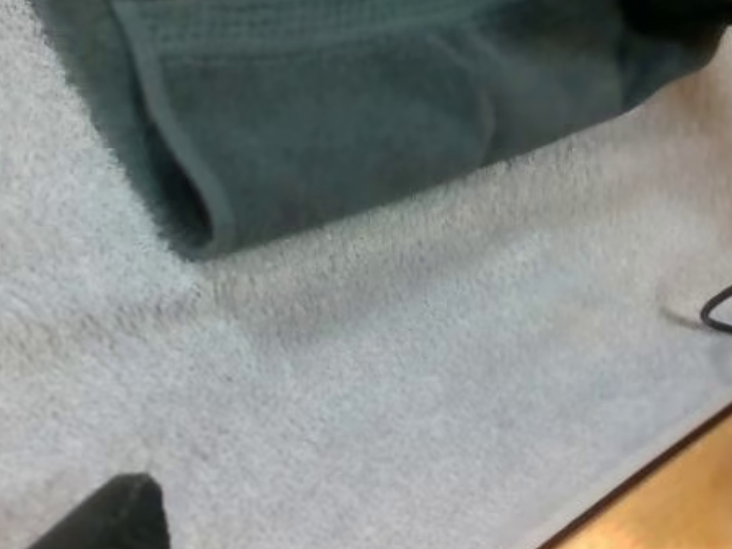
**In this picture, how far from the camera is point (x=608, y=458), in m? Just the number.**
0.428

**Point (x=608, y=458) is how far from the strip towel at (x=364, y=43), in m? Just the number.**
0.205

**Tell me how far it is between point (x=207, y=502) and point (x=356, y=331). (in m) Just the number.**
0.085

**Is the strip towel at (x=364, y=43) nearer to the camera than point (x=149, y=401), or the other way round?**
point (x=149, y=401)

**How much is the distance from point (x=648, y=136) to point (x=149, y=401), in m? Just the number.**
0.303

**Depth to point (x=356, y=331), please. (in m) Just the number.**
0.369

